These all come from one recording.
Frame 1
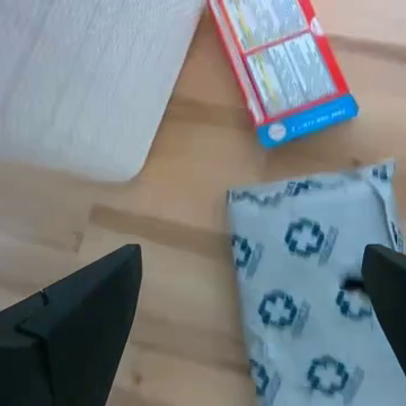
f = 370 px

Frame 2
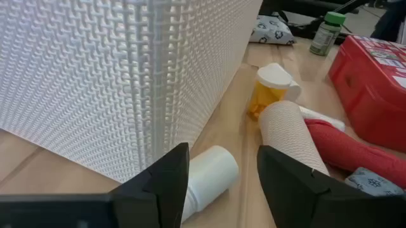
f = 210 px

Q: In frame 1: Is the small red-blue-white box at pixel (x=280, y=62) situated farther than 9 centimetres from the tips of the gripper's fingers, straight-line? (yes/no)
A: Yes
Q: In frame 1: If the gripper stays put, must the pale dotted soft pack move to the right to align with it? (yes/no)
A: No
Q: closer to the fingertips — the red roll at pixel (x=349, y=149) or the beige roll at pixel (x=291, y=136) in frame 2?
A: beige roll
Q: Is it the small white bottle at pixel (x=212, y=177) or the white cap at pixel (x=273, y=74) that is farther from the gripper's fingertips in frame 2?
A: white cap
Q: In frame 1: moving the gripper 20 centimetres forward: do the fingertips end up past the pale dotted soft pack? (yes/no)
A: Yes
